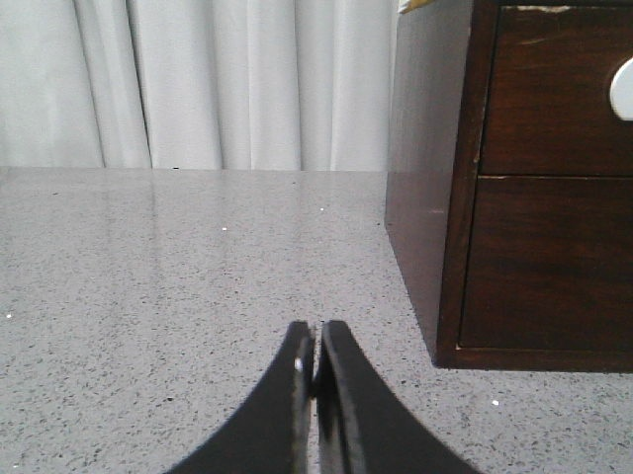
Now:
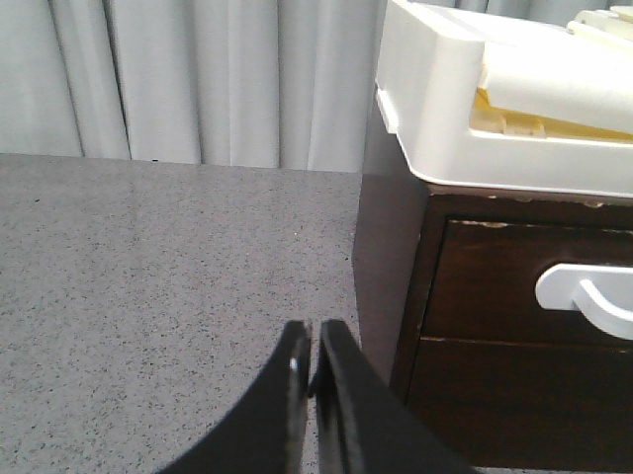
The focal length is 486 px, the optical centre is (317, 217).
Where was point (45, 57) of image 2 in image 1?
[71, 67]
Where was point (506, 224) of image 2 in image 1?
[568, 7]
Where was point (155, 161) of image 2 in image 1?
[176, 169]
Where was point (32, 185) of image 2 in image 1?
[51, 186]
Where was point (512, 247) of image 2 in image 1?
[578, 38]
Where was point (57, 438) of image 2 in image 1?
[57, 357]
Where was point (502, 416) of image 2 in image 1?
[586, 289]
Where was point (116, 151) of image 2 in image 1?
[137, 161]
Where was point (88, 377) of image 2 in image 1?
[97, 310]
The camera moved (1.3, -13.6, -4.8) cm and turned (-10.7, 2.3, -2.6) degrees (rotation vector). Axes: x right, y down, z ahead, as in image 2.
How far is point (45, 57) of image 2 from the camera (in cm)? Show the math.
Same point in image 1: (71, 67)
Lens distortion: small
With the camera's turn undone = (71, 67) rotated by (10.7, -2.3, 2.6) degrees = (34, -58)
Parallax in y = -58 - 57 = -115 px
Pixels from centre = -58 - 217 = -275 px
Depth = (focal length * move down - pixels from centre * move ahead) / parallax = (486 * (-13.6) - (-275) * (-4.8)) / (-115) = (-6609.6 - 1320) / (-115) = -7929.6 / (-115) = 69.0 cm
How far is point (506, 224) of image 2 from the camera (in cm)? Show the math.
Same point in image 1: (568, 7)
Lens distortion: small
With the camera's turn undone = (568, 7) rotated by (10.7, -2.3, 2.6) degrees = (580, -93)
Parallax in y = -93 - 224 = -317 px
Pixels from centre = -93 - 217 = -310 px
Depth = (focal length * move down - pixels from centre * move ahead) / parallax = (486 * (-13.6) - (-310) * (-4.8)) / (-317) = (-6609.6 - 1488) / (-317) = -8097.6 / (-317) = 25.5 cm
